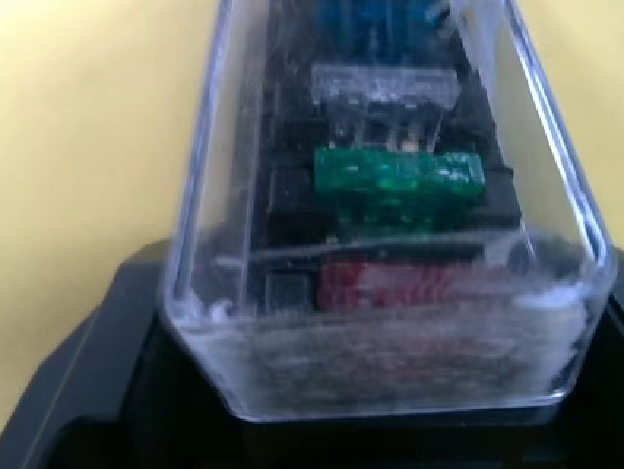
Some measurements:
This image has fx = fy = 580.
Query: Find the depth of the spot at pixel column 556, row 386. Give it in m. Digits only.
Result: 0.066
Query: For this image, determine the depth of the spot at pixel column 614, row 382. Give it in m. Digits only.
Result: 0.065
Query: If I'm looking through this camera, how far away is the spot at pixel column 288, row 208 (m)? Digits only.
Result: 0.068
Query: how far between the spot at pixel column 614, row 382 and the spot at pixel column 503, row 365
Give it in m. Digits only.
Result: 0.014
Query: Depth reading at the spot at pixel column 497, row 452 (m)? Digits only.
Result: 0.071
